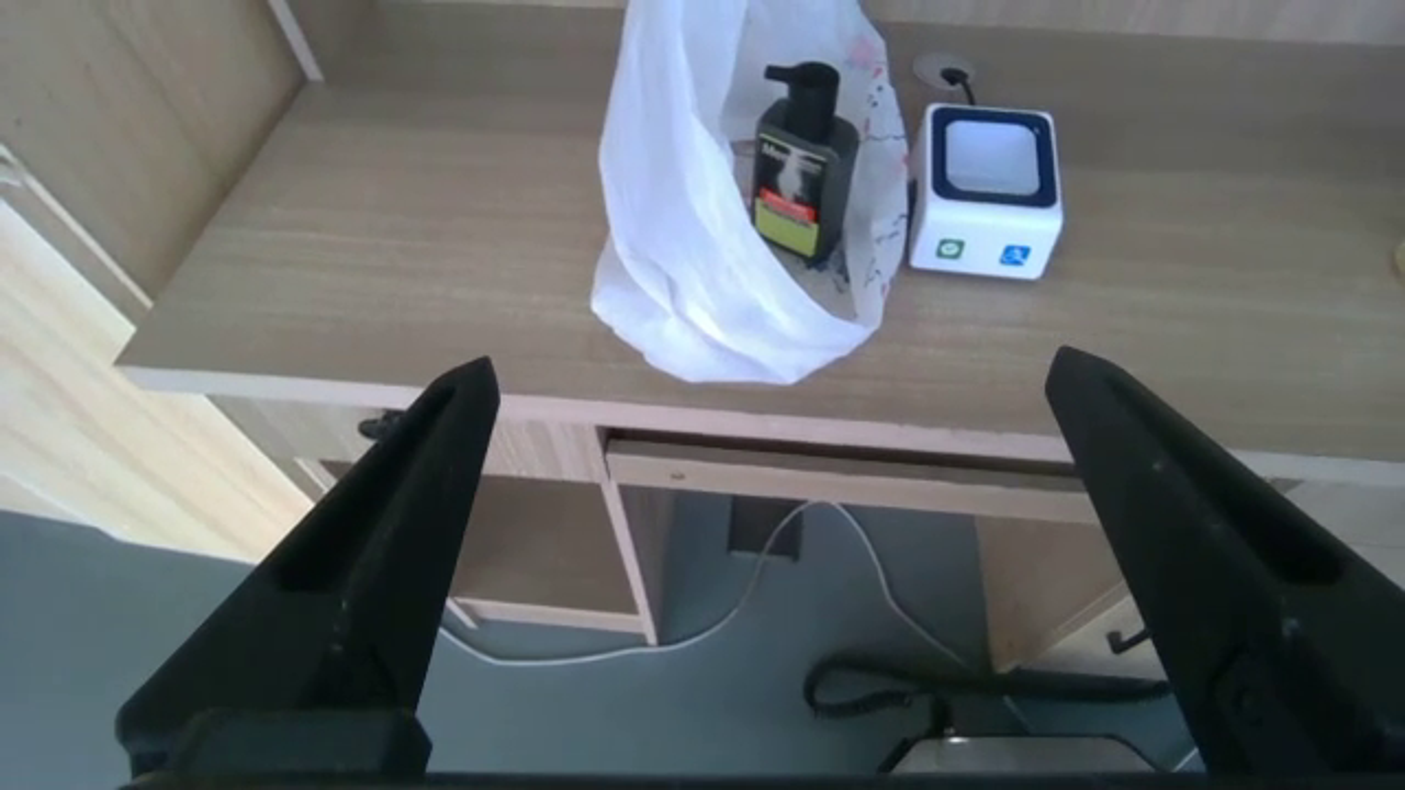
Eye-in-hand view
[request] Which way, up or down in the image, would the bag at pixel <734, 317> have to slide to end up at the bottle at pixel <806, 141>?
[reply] up
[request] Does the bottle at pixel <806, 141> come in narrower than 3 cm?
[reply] no
